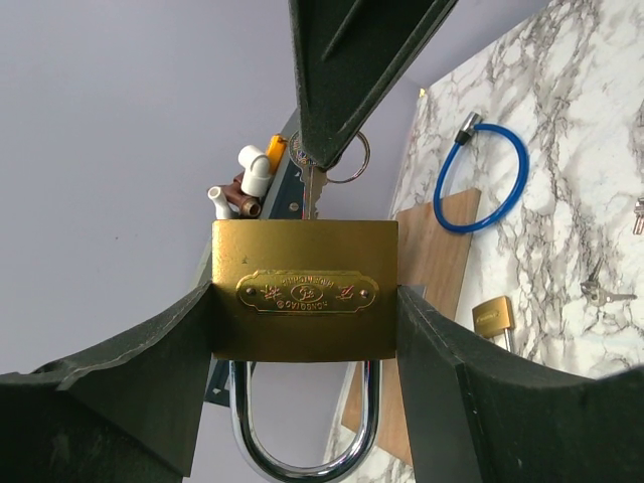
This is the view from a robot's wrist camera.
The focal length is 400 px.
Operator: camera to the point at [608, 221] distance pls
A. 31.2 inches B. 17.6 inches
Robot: B.
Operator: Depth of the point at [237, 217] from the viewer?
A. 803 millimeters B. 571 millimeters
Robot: B.
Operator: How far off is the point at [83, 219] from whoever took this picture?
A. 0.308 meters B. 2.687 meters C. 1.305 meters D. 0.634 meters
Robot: D.
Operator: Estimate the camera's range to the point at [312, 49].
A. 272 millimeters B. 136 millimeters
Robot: B.
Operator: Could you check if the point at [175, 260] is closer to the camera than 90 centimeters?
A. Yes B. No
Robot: A.
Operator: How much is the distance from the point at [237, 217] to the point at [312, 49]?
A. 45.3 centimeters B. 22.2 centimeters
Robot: A.
